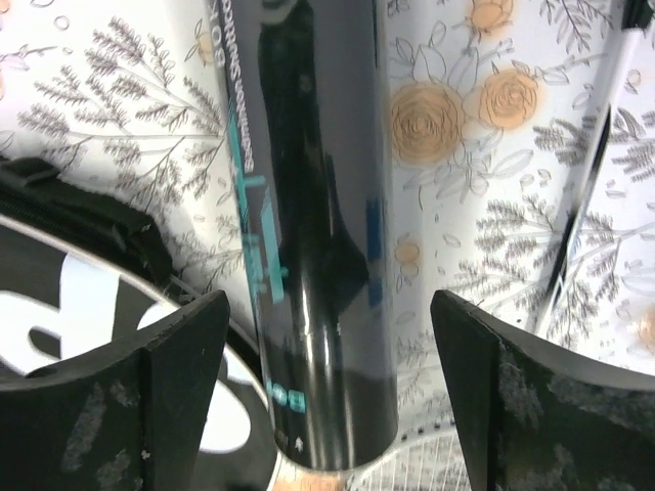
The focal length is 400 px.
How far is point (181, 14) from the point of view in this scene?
182 millimetres

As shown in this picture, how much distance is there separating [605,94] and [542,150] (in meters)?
0.036

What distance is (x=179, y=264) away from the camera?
222mm

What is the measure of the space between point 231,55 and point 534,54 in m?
0.137

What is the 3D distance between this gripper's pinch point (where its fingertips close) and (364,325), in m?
0.022

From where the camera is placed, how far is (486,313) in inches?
4.58

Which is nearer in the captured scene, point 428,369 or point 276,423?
point 276,423

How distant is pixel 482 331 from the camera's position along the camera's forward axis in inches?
3.97

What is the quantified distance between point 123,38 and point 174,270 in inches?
4.62

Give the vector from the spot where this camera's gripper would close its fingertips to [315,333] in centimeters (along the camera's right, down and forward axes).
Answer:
(-0.4, 1.4, 1.0)

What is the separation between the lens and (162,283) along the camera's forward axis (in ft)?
0.653

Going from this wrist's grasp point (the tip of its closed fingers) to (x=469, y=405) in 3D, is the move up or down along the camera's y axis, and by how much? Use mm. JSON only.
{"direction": "down", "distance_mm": 24}

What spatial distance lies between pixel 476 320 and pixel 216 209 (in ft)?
0.488

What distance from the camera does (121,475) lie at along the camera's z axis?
0.254 feet

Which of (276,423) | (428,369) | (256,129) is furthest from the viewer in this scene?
(428,369)

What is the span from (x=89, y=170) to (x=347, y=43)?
0.156 m

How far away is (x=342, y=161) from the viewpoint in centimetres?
13.7

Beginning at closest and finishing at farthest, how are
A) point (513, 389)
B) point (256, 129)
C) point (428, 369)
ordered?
point (513, 389), point (256, 129), point (428, 369)

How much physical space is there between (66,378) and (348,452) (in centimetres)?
13.8

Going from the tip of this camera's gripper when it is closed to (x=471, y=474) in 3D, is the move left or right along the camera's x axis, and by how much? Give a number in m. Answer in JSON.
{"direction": "right", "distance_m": 0.041}

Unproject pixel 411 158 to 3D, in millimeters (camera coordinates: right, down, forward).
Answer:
(40, -45, 198)

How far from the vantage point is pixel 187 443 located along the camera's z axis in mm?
109

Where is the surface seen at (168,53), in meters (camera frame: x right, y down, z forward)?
(-0.077, -0.093, 0.187)

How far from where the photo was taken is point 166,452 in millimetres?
96

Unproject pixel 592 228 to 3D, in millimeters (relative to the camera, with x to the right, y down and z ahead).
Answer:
(135, -11, 205)

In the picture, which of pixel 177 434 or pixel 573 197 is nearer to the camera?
pixel 177 434
